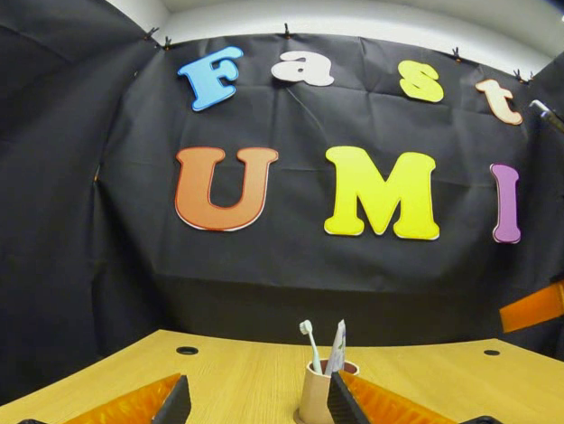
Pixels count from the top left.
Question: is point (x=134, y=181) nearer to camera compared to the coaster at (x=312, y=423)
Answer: No

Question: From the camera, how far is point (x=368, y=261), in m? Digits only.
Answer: 0.73

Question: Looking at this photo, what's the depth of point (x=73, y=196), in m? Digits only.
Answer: 0.64

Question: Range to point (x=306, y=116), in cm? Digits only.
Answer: 84

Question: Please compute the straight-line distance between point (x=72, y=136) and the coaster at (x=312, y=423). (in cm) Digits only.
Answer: 92

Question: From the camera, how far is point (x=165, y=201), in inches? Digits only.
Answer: 30

